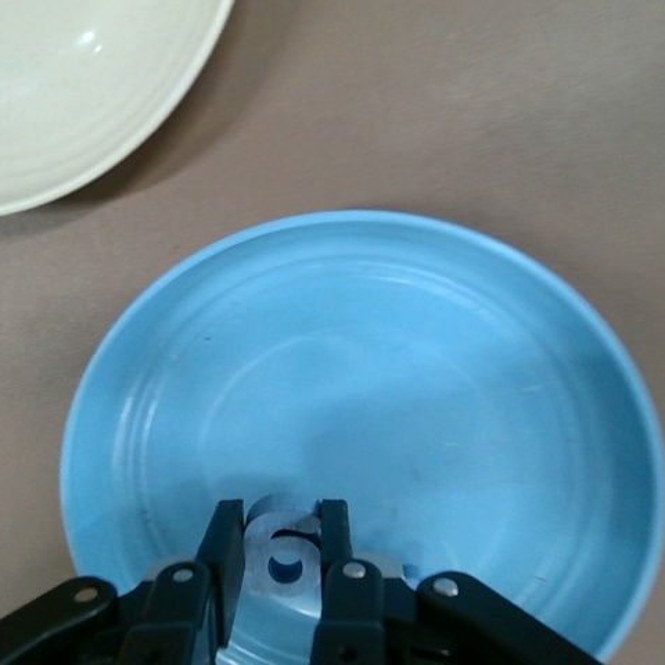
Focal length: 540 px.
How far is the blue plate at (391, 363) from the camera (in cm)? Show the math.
Physical size ≈ 18.5 cm
Edge pixels: (84, 377), (663, 459)
Size in the image = sqrt((663 - 84)^2 + (459 - 377)^2) = 585 px
Distance = focal length * physical size / size in the image = 540 * 18.5 / 585 = 17.1 cm
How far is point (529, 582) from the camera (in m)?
0.196
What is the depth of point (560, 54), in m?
0.170
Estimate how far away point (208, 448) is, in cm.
20.0
